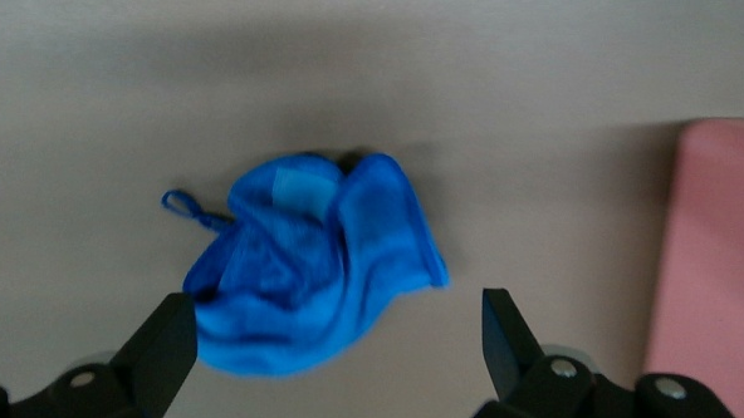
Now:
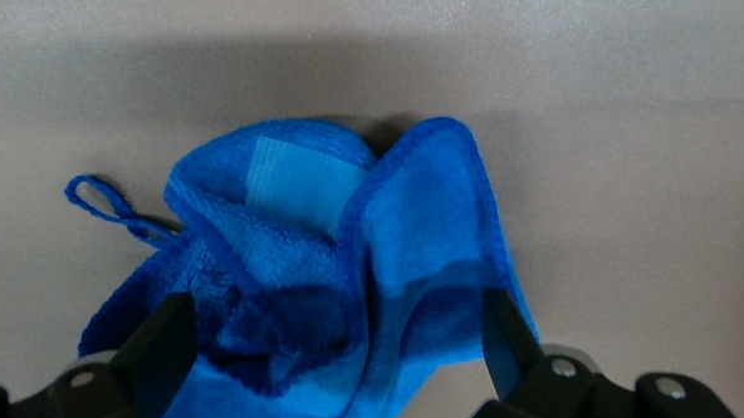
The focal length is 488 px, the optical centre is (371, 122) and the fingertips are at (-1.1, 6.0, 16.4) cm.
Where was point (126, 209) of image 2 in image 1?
[197, 209]
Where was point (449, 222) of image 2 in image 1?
[389, 211]
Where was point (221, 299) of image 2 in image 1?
[259, 260]
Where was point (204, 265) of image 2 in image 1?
[249, 241]
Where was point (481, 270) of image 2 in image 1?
[411, 237]
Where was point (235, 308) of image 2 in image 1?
[268, 264]
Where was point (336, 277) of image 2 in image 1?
[325, 244]
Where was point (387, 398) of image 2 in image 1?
[359, 313]
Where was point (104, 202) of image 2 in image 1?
[184, 206]
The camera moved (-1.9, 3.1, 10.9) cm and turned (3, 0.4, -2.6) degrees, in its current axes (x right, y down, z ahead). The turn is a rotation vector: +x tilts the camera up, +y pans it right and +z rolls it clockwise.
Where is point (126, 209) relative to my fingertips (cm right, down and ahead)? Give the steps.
Same point in image 1: (197, 209)
Lens distortion: small
Corrected for the turn = (197, 209) rotated by (-3, -0.4, 2.6) degrees = (187, 228)
Disparity in x = 187 - 126 = 61 px
Pixels from centre = 187 - 371 = -184 px
Depth = (focal length * move right - pixels from centre * move ahead) / disparity = (488 * (-1.9) - (-184) * 10.9) / 61 = (-927.2 - (-2005.6)) / 61 = 1078.4 / 61 = 17.7 cm
Right of the camera = (x - centre x) * depth / focal length = (126 - 371) * 17.7 / 488 = -8.9 cm
Down from the camera = (y - centre y) * depth / focal length = (209 - 122) * 17.7 / 488 = 3.2 cm
Offset = (right, down, depth) - fingertips = (-8.9, 3.2, 17.7) - (-1.1, 6.0, 16.4) = (-7.8, -2.8, 1.3) cm
Would closing now pinch that exact spot? no
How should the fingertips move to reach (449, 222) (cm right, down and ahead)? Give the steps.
Same point in image 1: (389, 211)
Lens distortion: small
Corrected for the turn = (389, 211) rotated by (-3, -0.4, 2.6) degrees = (381, 238)
Disparity in x = 381 - 449 = -68 px
Pixels from centre = 381 - 371 = 10 px
Depth = (focal length * move right - pixels from centre * move ahead) / disparity = (488 * (-1.9) - 10 * 10.9) / (-68) = (-927.2 - 109) / (-68) = -1036.2 / (-68) = 15.2 cm
Right of the camera = (x - centre x) * depth / focal length = (449 - 371) * 15.2 / 488 = 2.4 cm
Down from the camera = (y - centre y) * depth / focal length = (222 - 122) * 15.2 / 488 = 3.1 cm
Offset = (right, down, depth) - fingertips = (2.4, 3.1, 15.2) - (-1.1, 6.0, 16.4) = (3.5, -2.9, -1.2) cm
Would closing now pinch that exact spot? no
